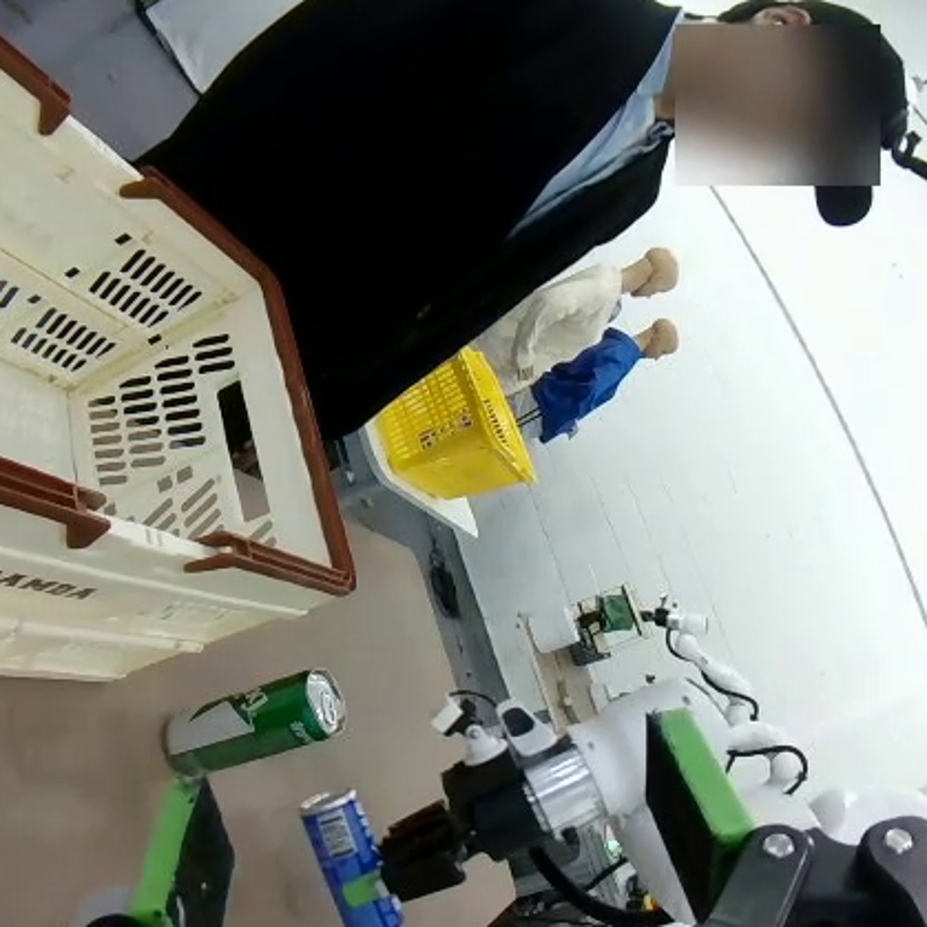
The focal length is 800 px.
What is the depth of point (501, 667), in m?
4.650
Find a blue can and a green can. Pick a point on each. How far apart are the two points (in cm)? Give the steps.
Blue can: pixel (335, 819), depth ≈ 63.2 cm
Green can: pixel (290, 713), depth ≈ 54.2 cm
Gap across the image ≈ 11.9 cm
Depth gap = 63.2 - 54.2 = 9.0 cm
Total distance = sqrt(gap across the image^2 + depth gap^2) = sqrt(11.9^2 + 9.0^2) = 14.9 cm
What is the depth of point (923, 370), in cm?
375.5
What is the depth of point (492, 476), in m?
1.506
